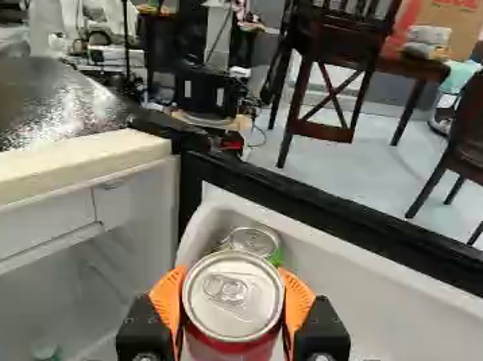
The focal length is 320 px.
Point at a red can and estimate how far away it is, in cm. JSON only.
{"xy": [231, 290], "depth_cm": 15.9}
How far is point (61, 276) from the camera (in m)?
0.722
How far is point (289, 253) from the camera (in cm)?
35.6
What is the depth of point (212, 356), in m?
0.148
